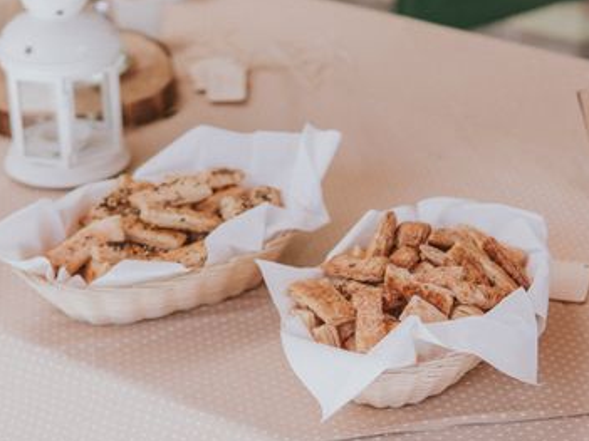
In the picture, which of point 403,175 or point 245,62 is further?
point 245,62

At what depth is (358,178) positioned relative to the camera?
1.62 metres

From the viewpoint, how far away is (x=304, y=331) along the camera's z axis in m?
1.12

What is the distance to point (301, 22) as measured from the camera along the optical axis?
2.16 metres

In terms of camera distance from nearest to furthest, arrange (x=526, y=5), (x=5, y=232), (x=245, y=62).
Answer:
(x=5, y=232) < (x=245, y=62) < (x=526, y=5)

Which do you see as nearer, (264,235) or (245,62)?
(264,235)

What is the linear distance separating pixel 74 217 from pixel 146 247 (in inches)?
4.6

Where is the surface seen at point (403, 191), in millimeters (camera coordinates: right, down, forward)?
(139, -36, 1578)

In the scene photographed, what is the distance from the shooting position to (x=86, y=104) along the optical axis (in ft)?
5.93

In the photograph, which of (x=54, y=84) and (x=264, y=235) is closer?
(x=264, y=235)

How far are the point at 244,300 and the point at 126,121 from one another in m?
0.52

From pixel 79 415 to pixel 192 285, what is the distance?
0.17 meters

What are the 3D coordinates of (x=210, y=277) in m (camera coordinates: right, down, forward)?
(-0.09, 0.06, 1.27)

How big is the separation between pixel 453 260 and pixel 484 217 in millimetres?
118

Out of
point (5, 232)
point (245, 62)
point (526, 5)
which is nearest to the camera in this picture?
point (5, 232)

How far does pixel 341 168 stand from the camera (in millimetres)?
1645

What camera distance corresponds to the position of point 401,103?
1846 millimetres

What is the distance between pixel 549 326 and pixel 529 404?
0.15 m

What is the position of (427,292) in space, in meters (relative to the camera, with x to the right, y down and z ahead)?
(0.12, 0.07, 1.15)

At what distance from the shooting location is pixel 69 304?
49.5 inches

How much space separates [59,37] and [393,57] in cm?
69

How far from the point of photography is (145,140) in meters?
1.73

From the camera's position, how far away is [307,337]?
1.12 metres
